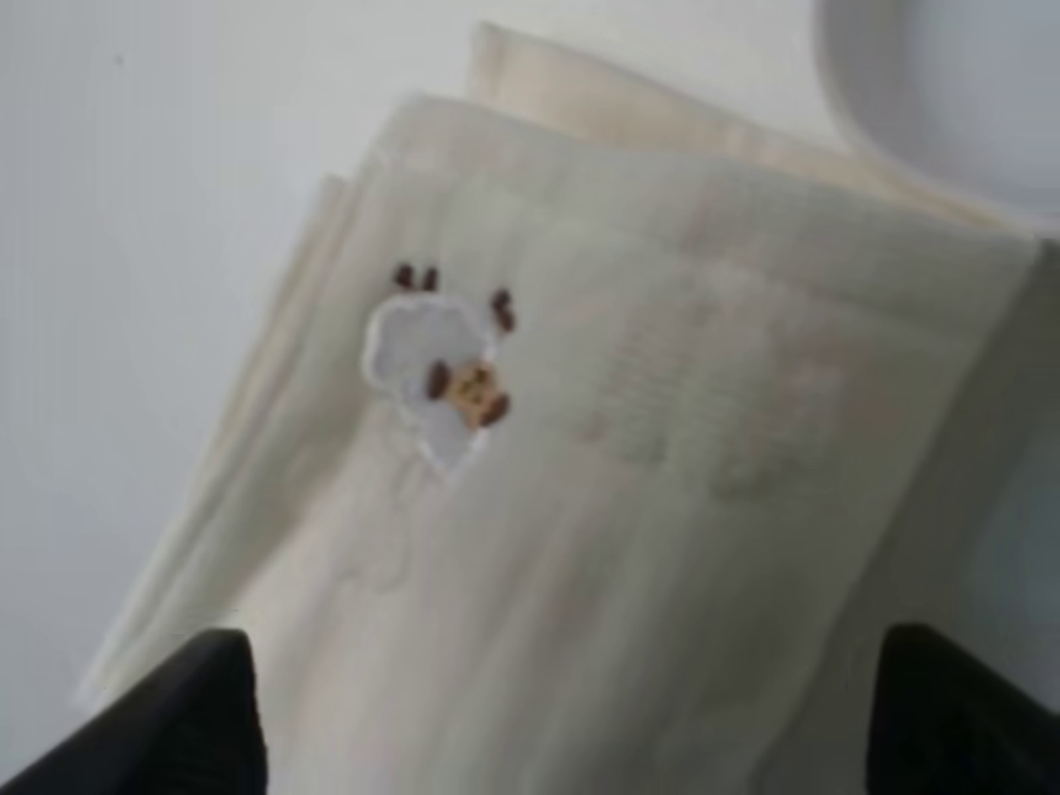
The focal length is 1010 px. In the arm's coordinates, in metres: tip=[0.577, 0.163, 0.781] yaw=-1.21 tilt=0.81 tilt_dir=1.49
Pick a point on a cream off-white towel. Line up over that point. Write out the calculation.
Cream off-white towel: pixel (572, 91)
Spot straight below the gripper: (753, 580)
Gap right in the picture ≈ -0.038 m
Gap up in the picture ≈ 0.078 m
Picture right, in the arm's axes = (cos(yaw), sin(yaw)) = (cos(-1.21), sin(-1.21)) = (0.353, -0.936)
Picture up, in the arm's axes = (-sin(yaw), cos(yaw)) = (0.936, 0.353)
Move = gap right × picture right + gap up × picture up = -0.038 × (0.353, -0.936) + 0.078 × (0.936, 0.353) = (0.060, 0.063) m
Target = tip + move = (0.577, 0.163) + (0.060, 0.063) = (0.637, 0.226) m
Length of the move = √(0.060² + 0.063²) = 0.087 m
Already lined up (within 0.02 m)? 0.087 ≥ 0.02, so no
